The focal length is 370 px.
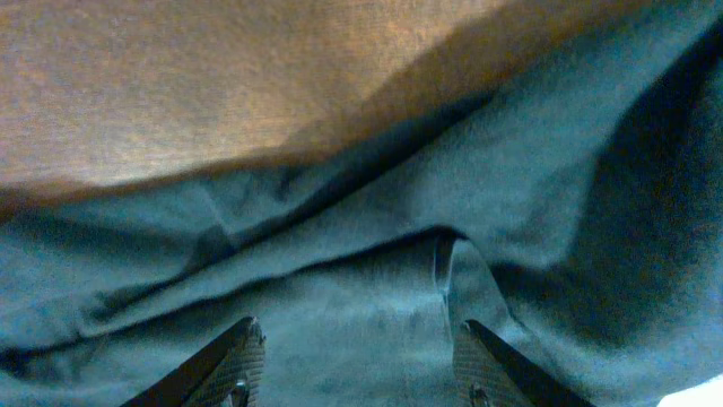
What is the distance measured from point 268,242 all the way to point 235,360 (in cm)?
7.7

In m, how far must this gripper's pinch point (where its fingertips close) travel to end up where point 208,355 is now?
0.04

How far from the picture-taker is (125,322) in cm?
17.5

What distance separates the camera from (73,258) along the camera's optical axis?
16.2 cm

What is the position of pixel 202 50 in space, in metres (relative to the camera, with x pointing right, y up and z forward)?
(-0.055, 0.054, 0.129)

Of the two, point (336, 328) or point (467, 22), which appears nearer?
point (467, 22)

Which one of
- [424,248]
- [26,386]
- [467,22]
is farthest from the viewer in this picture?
[26,386]

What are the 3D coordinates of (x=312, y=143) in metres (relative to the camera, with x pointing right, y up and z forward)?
(-0.017, 0.022, 0.135)

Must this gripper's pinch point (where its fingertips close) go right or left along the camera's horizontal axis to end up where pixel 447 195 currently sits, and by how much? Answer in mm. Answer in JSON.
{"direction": "right", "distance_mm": 33}

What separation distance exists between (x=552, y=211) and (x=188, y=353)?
168mm

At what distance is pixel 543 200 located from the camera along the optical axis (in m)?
0.14

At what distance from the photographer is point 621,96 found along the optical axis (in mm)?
116

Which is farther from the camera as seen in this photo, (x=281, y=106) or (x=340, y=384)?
(x=340, y=384)

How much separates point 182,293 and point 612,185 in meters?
0.18

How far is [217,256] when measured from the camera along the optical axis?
0.522 ft

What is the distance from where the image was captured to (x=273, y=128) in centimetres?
13.5

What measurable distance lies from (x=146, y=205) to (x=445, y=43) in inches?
5.29

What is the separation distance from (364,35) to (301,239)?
0.08 meters

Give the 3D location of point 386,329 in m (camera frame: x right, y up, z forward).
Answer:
(0.012, -0.055, 0.159)

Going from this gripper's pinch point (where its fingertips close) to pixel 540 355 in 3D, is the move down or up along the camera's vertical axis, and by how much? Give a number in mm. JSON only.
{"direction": "down", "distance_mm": 30}

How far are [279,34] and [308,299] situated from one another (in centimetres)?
10.2

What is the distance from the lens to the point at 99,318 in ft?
0.58

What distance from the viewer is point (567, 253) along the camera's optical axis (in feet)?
0.47

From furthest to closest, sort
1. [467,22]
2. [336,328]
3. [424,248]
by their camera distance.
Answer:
[336,328]
[424,248]
[467,22]

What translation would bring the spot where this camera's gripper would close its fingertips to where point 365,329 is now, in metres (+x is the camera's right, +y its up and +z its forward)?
(0.003, -0.021, 0.066)

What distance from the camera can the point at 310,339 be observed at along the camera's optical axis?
0.17 m

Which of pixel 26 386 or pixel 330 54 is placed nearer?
pixel 330 54
